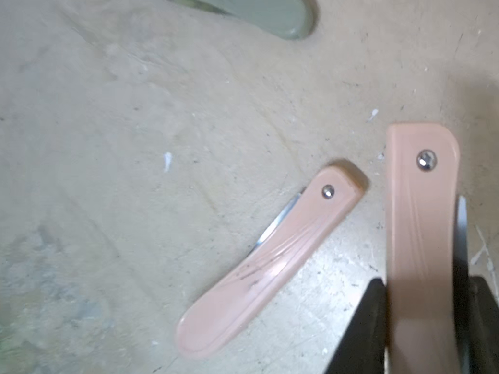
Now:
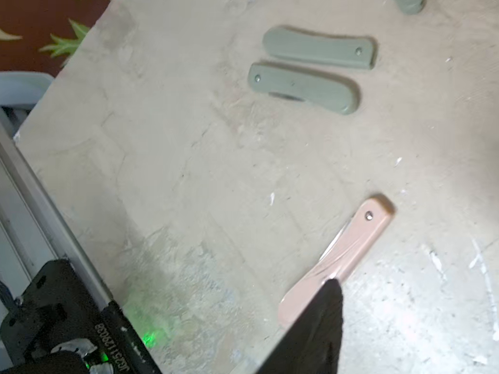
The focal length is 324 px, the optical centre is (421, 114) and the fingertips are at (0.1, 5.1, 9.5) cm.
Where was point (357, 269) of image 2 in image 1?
[306, 267]
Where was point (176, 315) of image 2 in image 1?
out of view
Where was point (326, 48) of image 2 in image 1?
out of view
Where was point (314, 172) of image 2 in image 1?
[238, 124]
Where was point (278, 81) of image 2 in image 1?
out of view
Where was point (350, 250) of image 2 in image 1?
[299, 241]
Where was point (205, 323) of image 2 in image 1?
[47, 352]
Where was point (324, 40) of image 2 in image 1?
out of view
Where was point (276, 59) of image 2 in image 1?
out of view
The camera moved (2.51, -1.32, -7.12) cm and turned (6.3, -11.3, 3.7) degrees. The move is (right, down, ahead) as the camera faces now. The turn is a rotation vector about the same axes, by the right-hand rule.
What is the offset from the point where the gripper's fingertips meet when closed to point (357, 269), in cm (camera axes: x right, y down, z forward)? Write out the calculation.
Match in image 1: (306, 267)
Lens distortion: small, but non-square pixels can throw off triangulation
Depth ≈ 22.1 cm
Right of the camera ≈ -4.4 cm
Down from the camera ≈ 9.9 cm
From the fingertips = (right, down, depth) - fingertips = (-4.4, 9.9, 22.1) - (0.1, 5.1, 9.5) = (-4.5, 4.8, 12.6) cm
Between the fingers? no
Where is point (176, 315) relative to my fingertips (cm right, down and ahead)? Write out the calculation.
Match in image 1: out of view, so can't triangulate
Depth ≈ 24.6 cm
Right of the camera ≈ -18.7 cm
Down from the camera ≈ 14.3 cm
From the fingertips = (right, down, depth) - fingertips = (-18.7, 14.3, 24.6) - (0.1, 5.1, 9.5) = (-18.8, 9.2, 15.1) cm
Between the fingers? no
